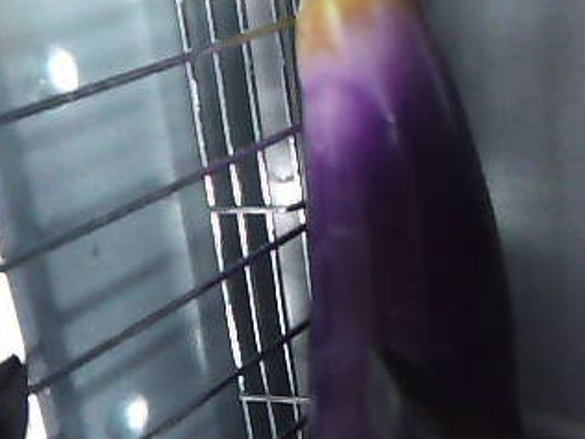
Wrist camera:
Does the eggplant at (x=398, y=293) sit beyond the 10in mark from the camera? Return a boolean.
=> False
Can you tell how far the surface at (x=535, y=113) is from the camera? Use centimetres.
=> 27.6cm.
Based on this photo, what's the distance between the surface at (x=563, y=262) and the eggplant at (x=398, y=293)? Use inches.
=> 7.2in.
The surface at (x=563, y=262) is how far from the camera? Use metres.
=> 0.290m.
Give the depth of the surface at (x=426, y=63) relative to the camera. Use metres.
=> 0.124m.
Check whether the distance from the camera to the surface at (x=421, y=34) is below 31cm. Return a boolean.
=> True
